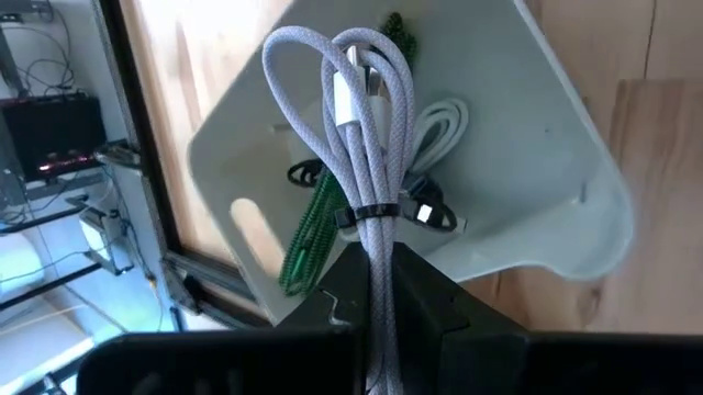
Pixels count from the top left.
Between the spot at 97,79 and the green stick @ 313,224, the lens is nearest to the green stick @ 313,224.
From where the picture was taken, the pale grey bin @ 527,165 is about 7.2 in away.
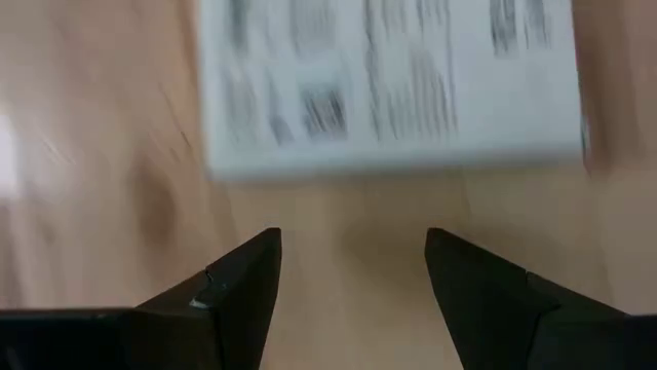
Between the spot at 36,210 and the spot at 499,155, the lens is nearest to the spot at 499,155.
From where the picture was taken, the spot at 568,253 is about 4.3 in away.
